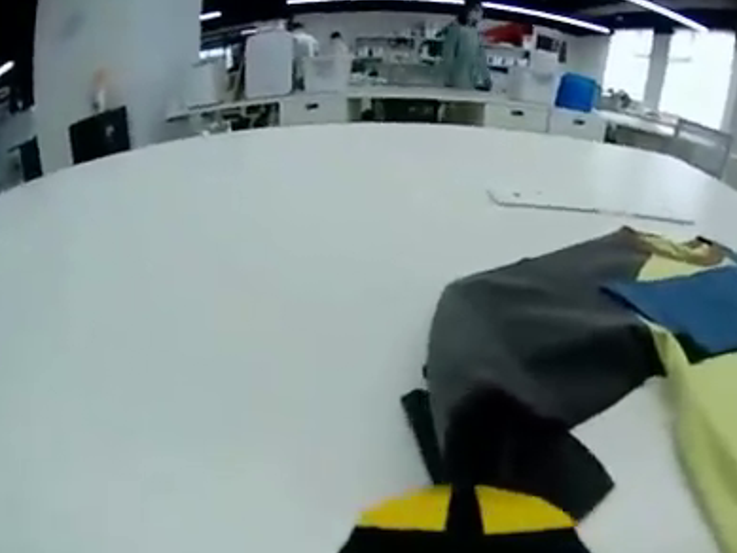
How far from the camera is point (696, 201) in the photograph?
505 millimetres

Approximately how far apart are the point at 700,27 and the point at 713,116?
140.3 centimetres

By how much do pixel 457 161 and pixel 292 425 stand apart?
536mm

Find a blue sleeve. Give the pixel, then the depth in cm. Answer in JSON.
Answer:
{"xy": [736, 302], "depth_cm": 22.9}

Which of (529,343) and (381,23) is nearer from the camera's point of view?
(529,343)

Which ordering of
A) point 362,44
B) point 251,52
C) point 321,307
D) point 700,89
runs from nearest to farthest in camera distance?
point 321,307 < point 251,52 < point 700,89 < point 362,44

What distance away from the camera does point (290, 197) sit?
463 millimetres

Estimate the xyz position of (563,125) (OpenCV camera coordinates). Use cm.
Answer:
(111.8, -95.1, 210.0)

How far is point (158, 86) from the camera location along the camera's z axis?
2112 millimetres

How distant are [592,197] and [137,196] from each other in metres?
0.667

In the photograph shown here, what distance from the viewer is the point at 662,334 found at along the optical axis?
180 mm

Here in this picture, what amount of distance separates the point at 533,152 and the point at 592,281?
0.526 meters

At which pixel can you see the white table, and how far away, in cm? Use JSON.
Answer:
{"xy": [177, 349], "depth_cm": 22.2}

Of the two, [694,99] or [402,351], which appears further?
[694,99]

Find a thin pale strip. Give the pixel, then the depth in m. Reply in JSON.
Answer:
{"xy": [593, 207], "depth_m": 0.426}

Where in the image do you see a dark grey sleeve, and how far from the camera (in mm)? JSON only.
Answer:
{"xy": [527, 339], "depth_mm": 197}

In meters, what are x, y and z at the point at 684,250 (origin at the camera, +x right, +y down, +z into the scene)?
(0.309, -0.036, 0.308)

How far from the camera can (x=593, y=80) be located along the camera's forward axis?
2049 mm

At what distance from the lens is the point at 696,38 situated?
3396 mm

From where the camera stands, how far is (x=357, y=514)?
0.426ft

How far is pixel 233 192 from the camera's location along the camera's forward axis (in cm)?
50.3
